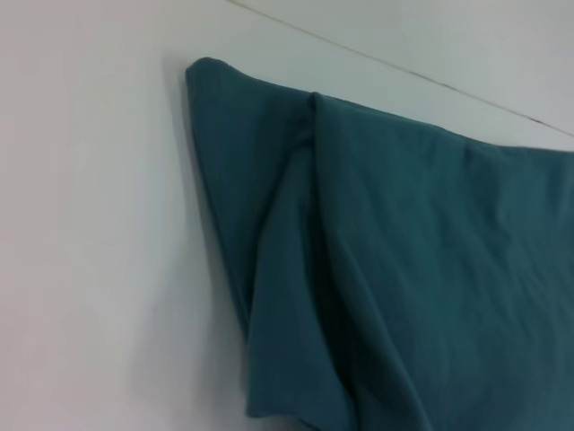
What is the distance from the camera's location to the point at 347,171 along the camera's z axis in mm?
259

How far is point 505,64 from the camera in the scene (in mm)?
481

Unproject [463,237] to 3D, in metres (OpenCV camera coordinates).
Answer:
(0.104, 0.010, 0.312)

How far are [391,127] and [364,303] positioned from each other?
125mm

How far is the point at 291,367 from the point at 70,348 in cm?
7.7

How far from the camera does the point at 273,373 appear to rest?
0.20 m

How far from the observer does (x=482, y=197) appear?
34.3 centimetres

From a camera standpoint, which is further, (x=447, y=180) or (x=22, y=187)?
(x=447, y=180)

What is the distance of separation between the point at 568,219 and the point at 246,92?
0.27 m

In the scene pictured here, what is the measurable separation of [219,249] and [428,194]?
13.8 cm

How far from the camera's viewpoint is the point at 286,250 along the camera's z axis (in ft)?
0.74

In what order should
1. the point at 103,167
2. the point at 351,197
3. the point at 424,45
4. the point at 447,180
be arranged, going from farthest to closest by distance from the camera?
1. the point at 424,45
2. the point at 447,180
3. the point at 351,197
4. the point at 103,167

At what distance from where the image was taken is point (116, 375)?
18.4cm

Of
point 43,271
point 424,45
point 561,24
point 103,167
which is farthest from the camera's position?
point 561,24

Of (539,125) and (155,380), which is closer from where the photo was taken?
(155,380)

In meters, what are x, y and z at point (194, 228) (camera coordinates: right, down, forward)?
(-0.036, 0.004, 0.227)

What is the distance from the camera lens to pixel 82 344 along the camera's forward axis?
0.18 metres

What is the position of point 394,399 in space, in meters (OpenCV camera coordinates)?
(0.043, 0.068, 0.206)

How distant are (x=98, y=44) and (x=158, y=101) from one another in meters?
0.04

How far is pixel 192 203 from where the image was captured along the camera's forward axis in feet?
0.76

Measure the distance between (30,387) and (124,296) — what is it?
43 mm

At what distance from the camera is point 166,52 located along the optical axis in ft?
0.86
